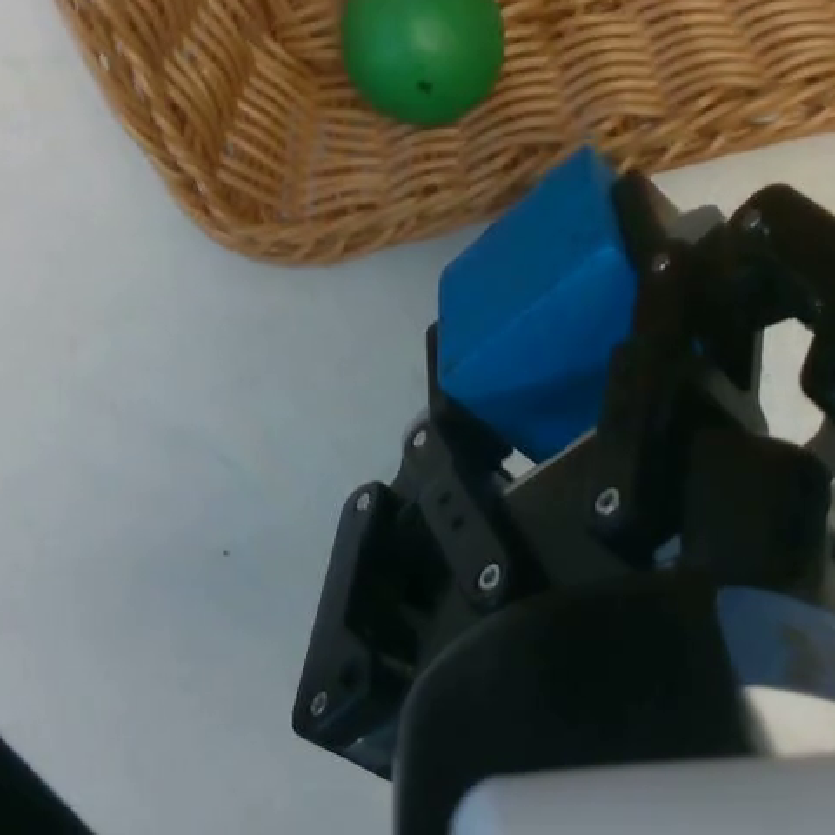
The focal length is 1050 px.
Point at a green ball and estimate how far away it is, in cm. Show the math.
Pixel: (425, 53)
Edge pixels: (345, 63), (501, 63)
Apparent span = 501 − 345 = 156 px
Physical span ≈ 4.2 cm
Depth = focal length × physical span ÷ apparent span = 1050 × 4.2 ÷ 156 = 28.3 cm
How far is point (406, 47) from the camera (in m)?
0.271
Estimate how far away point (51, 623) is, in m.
0.504
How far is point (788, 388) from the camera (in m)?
0.395
